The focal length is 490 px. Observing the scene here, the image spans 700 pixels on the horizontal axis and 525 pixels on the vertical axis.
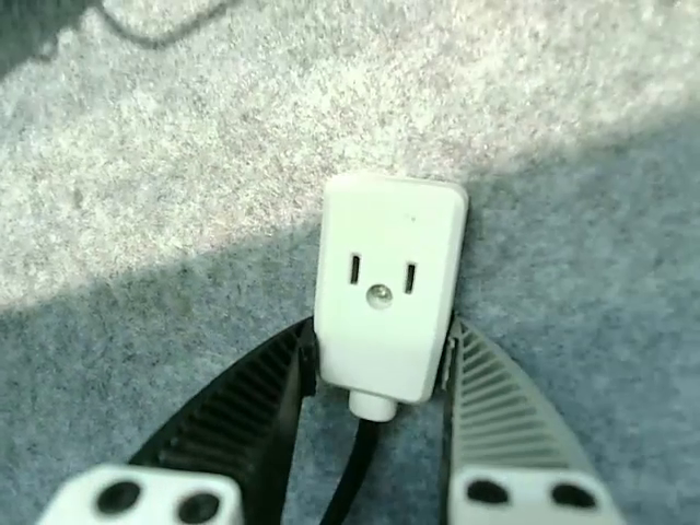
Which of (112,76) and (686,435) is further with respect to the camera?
(112,76)

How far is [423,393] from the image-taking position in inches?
4.64

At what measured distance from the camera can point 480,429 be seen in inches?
3.52

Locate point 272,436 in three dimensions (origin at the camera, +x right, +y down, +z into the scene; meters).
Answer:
(-0.015, 0.033, 0.093)

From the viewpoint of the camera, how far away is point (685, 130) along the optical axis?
106mm

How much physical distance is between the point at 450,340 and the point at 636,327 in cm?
4.3

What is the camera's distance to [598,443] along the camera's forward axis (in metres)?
0.122

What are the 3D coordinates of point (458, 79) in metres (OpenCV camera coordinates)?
(0.026, -0.044, 0.118)

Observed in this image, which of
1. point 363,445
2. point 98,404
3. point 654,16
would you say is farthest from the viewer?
point 98,404

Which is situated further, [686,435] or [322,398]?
[322,398]

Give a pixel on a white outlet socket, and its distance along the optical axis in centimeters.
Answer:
(388,284), 11.5 centimeters

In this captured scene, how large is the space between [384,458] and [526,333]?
0.053 m

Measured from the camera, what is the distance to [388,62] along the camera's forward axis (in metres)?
0.123

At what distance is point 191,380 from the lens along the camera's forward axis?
0.527 feet

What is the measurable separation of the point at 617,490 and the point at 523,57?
0.352 feet

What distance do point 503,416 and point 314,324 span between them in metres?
0.052

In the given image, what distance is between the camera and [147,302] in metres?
0.161

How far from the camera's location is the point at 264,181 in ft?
0.461
